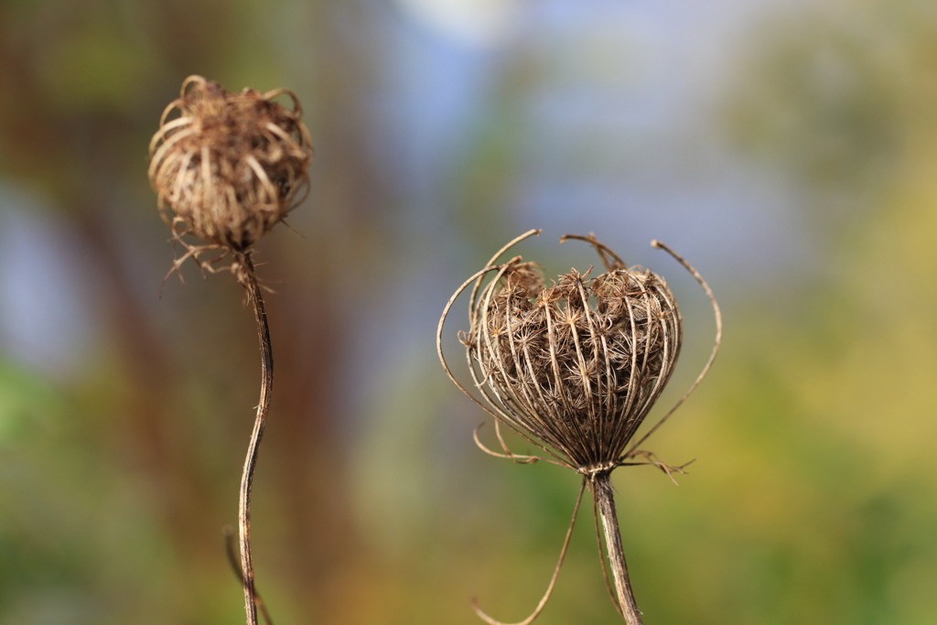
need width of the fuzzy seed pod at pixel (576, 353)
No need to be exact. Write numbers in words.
four centimetres

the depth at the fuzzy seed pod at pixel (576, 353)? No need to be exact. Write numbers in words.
thirteen centimetres

